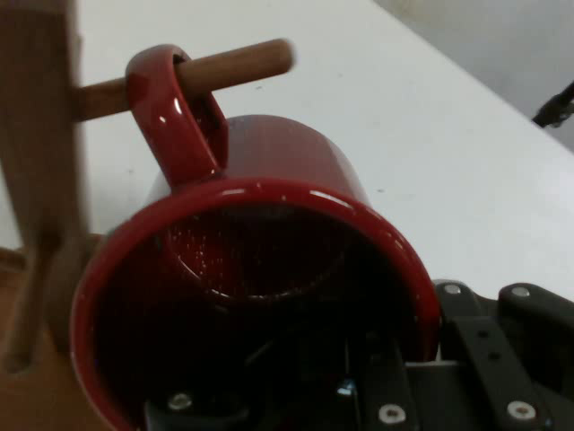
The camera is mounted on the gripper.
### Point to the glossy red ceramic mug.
(260, 279)

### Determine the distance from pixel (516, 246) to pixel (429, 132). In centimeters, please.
approx 13.3 centimetres

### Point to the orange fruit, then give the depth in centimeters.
I don't see any orange fruit in this image.

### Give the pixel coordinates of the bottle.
I can't find the bottle in this picture.

